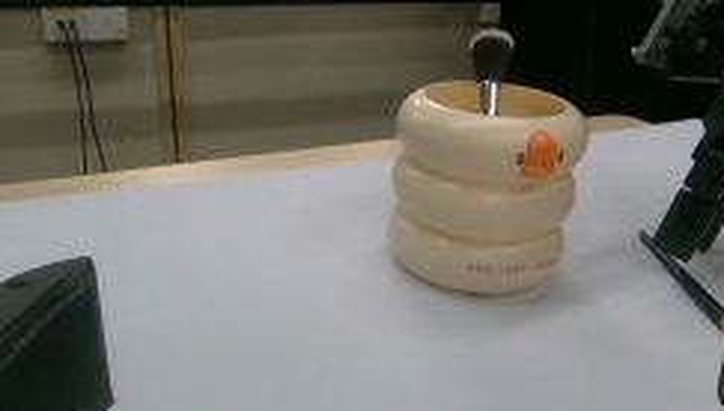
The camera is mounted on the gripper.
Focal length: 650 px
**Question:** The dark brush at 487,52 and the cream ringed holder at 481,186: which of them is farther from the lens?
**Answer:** That would be the dark brush.

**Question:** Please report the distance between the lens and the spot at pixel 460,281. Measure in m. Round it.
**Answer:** Close to 0.34 m.

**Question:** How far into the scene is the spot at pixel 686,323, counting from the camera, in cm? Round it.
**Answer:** It's roughly 34 cm from the lens.

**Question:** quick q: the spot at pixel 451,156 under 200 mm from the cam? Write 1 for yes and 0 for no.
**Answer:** 0

